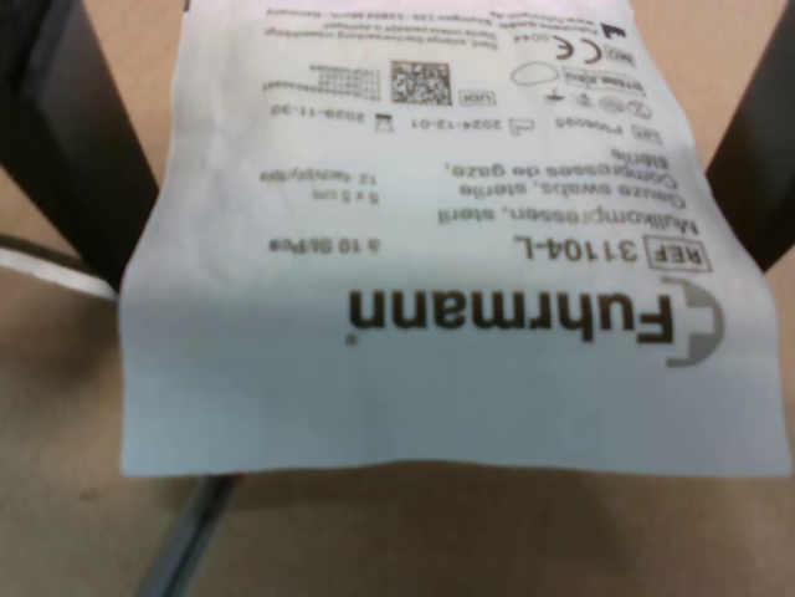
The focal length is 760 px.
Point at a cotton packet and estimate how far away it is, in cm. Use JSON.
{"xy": [435, 249], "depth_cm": 8.6}
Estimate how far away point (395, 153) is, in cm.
9.5
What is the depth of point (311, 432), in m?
0.082
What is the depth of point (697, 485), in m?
0.101
